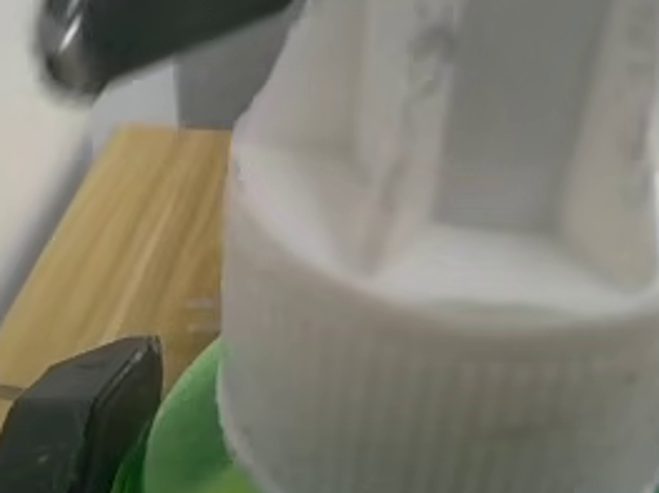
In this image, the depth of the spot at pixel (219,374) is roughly 6.3cm.
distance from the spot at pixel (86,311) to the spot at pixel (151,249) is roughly 5.6cm
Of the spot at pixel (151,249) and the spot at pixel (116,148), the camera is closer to the spot at pixel (151,249).
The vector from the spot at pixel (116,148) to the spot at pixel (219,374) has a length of 52.7cm.
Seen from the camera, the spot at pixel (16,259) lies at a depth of 47.8cm.
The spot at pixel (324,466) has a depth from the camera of 5.5cm.
